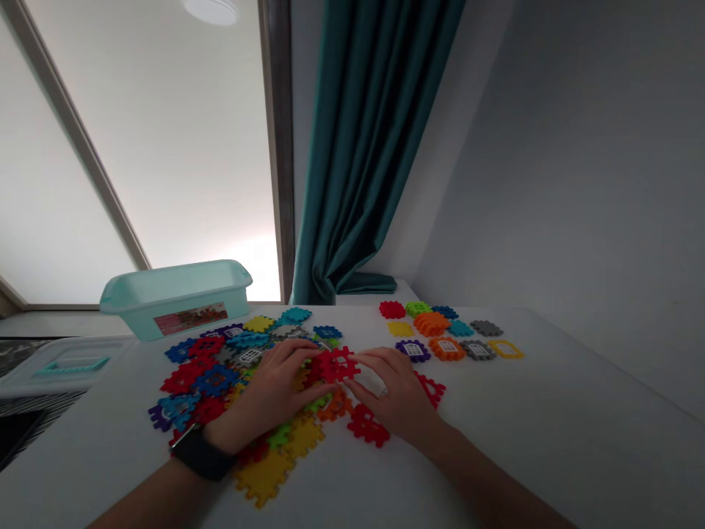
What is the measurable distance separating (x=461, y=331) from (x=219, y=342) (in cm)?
50.3

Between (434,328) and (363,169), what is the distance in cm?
72.5

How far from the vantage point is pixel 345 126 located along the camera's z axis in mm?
718

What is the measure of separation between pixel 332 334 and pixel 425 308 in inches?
9.96

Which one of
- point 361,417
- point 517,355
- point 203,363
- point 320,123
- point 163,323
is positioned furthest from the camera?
point 320,123

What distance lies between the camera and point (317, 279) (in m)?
1.144

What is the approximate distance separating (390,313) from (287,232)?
2.445 feet

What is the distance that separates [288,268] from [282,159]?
2.180ft

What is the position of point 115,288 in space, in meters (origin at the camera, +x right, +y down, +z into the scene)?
(-0.437, 0.060, 0.392)

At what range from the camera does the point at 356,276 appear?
1.246 meters

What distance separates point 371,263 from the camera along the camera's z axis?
1222mm

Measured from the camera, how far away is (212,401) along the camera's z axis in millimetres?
313

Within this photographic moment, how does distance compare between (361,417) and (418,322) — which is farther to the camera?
(418,322)

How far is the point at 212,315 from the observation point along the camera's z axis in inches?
18.00

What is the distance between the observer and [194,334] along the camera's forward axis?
1.412 feet

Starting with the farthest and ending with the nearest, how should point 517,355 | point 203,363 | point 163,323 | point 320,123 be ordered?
point 320,123
point 517,355
point 163,323
point 203,363

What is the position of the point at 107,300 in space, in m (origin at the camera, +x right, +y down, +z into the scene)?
(-0.417, 0.081, 0.360)

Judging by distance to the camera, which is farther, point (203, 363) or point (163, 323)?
point (163, 323)

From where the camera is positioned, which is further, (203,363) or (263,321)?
(263,321)

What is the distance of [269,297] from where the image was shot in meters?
1.482

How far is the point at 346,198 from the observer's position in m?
0.871

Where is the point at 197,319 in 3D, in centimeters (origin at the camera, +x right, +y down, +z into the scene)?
(-31.2, 14.8, 43.9)

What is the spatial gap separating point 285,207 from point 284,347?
883mm
